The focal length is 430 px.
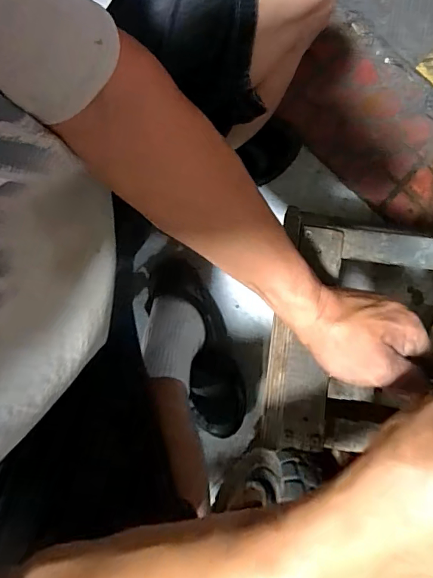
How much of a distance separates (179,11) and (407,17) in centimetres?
56.9

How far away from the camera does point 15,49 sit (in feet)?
0.71

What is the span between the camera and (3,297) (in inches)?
12.42

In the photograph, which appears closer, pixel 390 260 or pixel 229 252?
pixel 229 252

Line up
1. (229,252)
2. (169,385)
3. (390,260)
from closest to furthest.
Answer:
(229,252), (390,260), (169,385)

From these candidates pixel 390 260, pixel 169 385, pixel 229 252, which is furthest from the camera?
pixel 169 385

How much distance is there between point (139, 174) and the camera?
0.31 metres

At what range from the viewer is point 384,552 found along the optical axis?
0.892 feet

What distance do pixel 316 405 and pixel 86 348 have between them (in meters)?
0.22

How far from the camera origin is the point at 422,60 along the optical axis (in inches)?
26.22

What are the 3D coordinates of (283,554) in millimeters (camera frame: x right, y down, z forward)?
(38, 125, 280)

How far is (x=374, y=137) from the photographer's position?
2.312ft

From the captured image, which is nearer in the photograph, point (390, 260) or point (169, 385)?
point (390, 260)

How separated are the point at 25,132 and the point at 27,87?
3.4 cm

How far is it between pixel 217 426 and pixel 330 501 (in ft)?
1.79

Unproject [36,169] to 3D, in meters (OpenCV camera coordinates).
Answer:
(-0.122, -0.087, 0.296)

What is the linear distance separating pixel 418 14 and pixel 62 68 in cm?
72.2

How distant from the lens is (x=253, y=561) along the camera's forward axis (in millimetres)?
283

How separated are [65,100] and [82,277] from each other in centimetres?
17.0

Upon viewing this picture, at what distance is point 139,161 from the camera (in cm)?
30.2

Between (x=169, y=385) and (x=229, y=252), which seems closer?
(x=229, y=252)

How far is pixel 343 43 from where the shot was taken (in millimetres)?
687

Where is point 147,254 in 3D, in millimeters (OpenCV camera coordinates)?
(-121, -81, 808)
